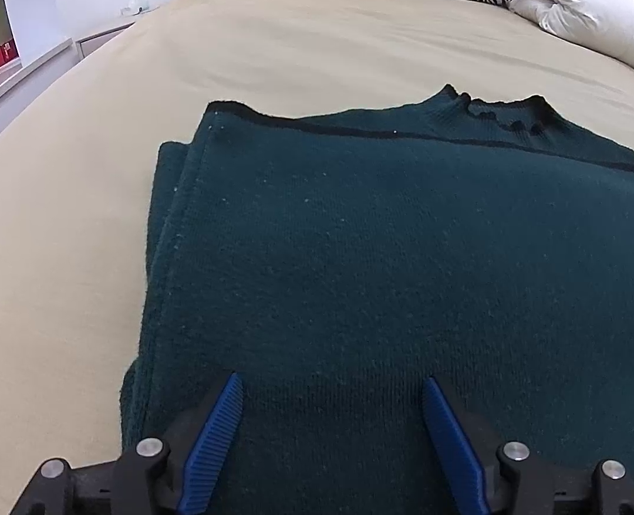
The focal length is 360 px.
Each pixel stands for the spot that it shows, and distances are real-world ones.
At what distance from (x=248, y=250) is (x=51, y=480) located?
0.113 metres

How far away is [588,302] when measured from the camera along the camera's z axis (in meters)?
0.131

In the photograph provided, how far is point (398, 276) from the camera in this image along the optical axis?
5.52 inches

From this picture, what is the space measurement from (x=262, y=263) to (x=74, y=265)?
0.346 ft

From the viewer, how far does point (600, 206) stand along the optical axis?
0.173 meters

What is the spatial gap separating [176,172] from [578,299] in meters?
0.216

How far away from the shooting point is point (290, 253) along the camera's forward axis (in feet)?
0.482

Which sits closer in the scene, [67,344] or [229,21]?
[67,344]

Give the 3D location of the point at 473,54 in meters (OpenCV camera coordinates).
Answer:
(0.224, -0.303, 0.431)

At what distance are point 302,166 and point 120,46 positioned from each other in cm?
54.9

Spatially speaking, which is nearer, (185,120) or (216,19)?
(185,120)

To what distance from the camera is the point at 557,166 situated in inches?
7.82

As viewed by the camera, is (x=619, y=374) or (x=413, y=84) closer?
(x=619, y=374)

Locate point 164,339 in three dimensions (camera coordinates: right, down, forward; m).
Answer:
(-0.055, 0.028, 0.118)

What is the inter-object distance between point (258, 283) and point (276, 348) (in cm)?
2.8

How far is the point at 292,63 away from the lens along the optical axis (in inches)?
13.56

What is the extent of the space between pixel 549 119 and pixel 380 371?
281 mm

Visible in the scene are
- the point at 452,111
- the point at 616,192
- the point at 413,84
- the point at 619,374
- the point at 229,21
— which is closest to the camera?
the point at 619,374

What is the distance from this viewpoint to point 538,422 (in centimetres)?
10.2

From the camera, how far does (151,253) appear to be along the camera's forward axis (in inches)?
6.02

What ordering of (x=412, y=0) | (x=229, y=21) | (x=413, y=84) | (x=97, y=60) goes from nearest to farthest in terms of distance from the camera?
1. (x=413, y=84)
2. (x=97, y=60)
3. (x=229, y=21)
4. (x=412, y=0)

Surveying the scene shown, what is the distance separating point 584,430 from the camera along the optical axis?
0.098m

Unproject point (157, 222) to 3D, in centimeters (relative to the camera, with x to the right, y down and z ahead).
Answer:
(-7.9, -1.8, 16.6)
